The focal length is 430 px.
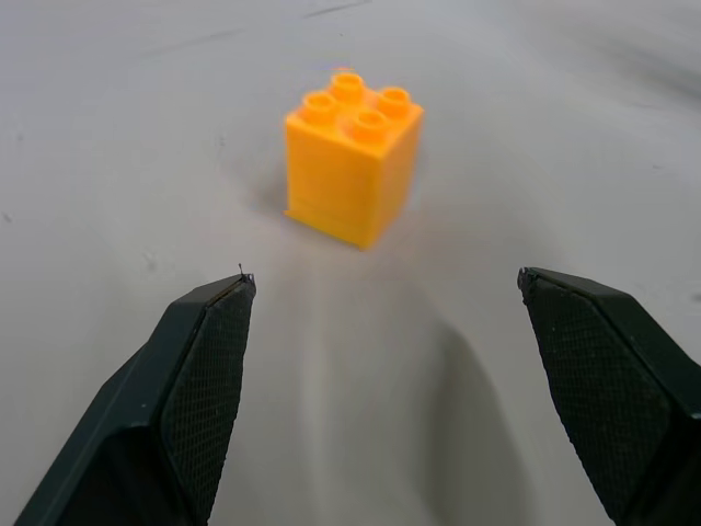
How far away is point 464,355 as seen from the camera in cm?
12.3

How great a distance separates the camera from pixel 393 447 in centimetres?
10.6

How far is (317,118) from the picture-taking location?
0.413 ft

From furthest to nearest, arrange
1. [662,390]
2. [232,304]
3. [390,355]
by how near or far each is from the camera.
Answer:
[390,355] → [232,304] → [662,390]

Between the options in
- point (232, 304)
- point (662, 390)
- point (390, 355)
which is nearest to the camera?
point (662, 390)

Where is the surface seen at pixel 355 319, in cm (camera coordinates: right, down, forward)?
(0.1, 1.7, 13.1)

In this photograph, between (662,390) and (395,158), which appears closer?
(662,390)

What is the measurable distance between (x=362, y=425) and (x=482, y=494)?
3.2cm

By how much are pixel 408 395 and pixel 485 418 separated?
0.068ft

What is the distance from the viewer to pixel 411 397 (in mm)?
114

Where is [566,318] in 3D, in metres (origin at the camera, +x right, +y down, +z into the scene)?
(0.040, 0.010, 0.080)

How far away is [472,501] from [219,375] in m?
0.066

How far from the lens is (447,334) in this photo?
0.128 m

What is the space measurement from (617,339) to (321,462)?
70mm

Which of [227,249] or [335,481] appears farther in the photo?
[227,249]

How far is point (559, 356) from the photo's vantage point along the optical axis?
83 mm

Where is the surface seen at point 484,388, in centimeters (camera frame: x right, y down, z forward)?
(3.6, 3.4, 11.7)

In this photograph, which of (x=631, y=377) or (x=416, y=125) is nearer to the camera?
(x=631, y=377)

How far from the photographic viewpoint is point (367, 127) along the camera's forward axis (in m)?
0.121

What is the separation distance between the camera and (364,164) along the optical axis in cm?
12.5

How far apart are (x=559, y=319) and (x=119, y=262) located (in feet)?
0.413

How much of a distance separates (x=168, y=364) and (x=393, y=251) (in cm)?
10.0

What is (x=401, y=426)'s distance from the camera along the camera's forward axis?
109mm
